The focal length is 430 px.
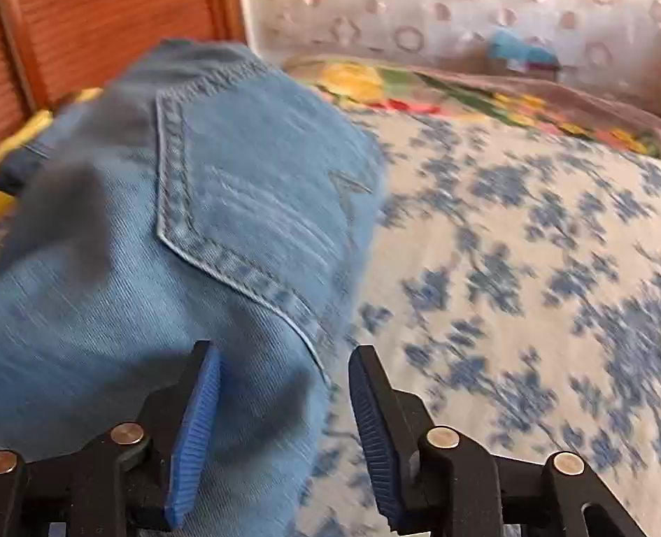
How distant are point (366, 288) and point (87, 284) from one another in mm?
166

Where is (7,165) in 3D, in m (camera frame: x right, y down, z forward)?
(-0.296, -0.092, 0.307)

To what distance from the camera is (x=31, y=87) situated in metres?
0.68

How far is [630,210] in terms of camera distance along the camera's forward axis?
0.936ft

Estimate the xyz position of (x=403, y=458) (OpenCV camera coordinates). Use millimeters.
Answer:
(15, 36, 77)

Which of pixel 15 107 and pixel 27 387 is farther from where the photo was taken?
pixel 15 107

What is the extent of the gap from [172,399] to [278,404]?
3.6 cm

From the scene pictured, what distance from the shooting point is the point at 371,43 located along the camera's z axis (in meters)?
1.92

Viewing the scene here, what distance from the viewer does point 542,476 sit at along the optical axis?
7.0cm

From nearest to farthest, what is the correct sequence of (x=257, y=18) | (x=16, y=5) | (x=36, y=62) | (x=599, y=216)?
(x=599, y=216) < (x=16, y=5) < (x=36, y=62) < (x=257, y=18)

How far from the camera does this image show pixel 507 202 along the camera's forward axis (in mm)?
302

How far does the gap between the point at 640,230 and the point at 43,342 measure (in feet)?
1.20

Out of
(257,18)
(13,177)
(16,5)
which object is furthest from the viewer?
(257,18)

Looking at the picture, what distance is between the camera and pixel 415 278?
0.25 metres

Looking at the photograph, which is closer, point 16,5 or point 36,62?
point 16,5

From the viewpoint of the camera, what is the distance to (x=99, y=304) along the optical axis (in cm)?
11.3

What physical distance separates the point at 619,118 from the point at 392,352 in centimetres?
125.4

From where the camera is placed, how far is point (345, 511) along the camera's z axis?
15.8 centimetres

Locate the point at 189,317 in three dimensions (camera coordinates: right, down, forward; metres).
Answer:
(-0.040, 0.014, 0.118)

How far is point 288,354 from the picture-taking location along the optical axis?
0.12 m

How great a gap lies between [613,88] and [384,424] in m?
2.13

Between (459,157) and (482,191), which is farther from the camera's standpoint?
(459,157)

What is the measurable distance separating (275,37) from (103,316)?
234.9 centimetres
